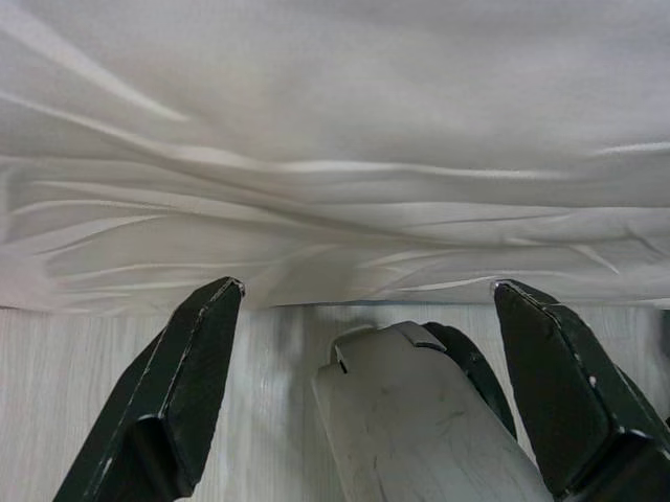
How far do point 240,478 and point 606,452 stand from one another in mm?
497

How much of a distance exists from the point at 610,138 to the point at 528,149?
0.023m

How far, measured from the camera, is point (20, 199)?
0.167 m

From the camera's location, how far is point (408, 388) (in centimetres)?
17.9

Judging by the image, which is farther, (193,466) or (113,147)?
(113,147)

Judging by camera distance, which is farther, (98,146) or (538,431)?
(98,146)

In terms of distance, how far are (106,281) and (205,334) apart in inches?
9.18

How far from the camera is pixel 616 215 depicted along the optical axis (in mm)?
180

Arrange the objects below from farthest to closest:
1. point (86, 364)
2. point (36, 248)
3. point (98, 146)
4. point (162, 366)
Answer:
1. point (86, 364)
2. point (36, 248)
3. point (98, 146)
4. point (162, 366)

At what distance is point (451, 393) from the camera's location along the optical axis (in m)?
0.172

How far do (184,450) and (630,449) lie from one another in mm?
74

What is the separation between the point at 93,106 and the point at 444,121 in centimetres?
9.6

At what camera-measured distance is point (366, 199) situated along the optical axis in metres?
0.158

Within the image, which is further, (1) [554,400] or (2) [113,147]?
(2) [113,147]

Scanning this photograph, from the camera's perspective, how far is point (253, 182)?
147 millimetres

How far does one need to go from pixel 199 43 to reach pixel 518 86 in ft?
0.260

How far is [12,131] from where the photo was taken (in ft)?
0.410

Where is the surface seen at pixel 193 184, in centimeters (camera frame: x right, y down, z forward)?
(-5.3, -2.2, 15.4)

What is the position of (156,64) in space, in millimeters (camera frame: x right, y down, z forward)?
(-46, -46, 106)

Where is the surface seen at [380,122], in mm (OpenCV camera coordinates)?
(11, -34, 117)

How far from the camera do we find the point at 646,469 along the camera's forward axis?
0.217 feet

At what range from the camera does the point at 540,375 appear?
88mm

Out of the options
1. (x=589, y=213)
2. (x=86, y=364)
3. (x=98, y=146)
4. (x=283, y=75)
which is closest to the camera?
(x=283, y=75)
